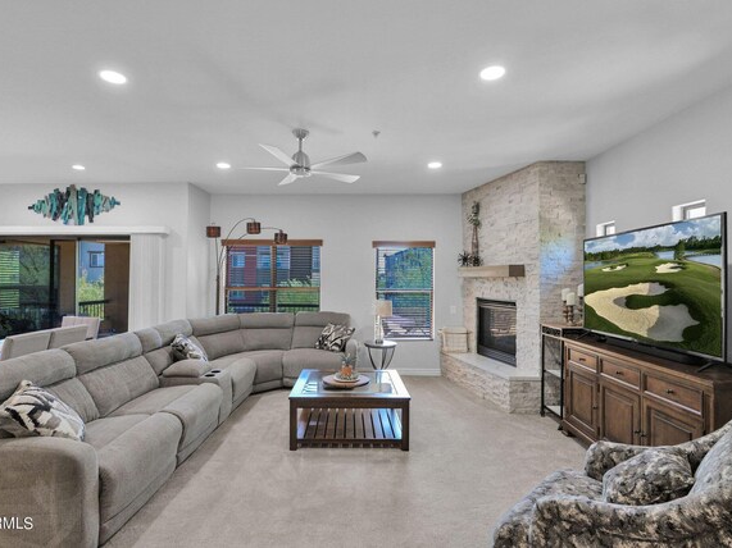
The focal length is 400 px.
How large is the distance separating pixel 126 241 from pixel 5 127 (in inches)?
88.1

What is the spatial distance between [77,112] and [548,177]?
185 inches

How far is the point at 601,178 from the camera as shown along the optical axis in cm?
432

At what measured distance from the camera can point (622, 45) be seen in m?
2.34

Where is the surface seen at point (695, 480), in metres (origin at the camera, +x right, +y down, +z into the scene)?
(1.37, 0.86, 1.70)

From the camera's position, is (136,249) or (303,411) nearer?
(303,411)

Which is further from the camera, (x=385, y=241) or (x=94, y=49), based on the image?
(x=385, y=241)

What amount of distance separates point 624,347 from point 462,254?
3.07m

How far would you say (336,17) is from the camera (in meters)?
2.04

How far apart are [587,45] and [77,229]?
247 inches

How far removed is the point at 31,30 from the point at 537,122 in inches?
141

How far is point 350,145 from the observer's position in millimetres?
3997

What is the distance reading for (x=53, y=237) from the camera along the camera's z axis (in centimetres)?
563

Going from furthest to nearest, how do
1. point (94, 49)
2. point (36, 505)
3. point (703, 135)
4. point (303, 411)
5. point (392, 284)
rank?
point (392, 284) → point (303, 411) → point (703, 135) → point (94, 49) → point (36, 505)

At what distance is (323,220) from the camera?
6.33 meters

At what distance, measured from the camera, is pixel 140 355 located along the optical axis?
3.80m

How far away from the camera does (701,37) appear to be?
7.49 feet

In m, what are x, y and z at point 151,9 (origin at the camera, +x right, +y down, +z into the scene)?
(-1.08, -1.34, 1.96)

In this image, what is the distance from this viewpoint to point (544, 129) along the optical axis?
3641 millimetres

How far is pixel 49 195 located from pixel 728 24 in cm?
735

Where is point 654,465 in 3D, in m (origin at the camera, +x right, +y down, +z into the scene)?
(1.27, 0.85, 1.79)

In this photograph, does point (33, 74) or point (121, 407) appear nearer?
point (33, 74)

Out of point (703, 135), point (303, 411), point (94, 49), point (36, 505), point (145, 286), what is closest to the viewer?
point (36, 505)
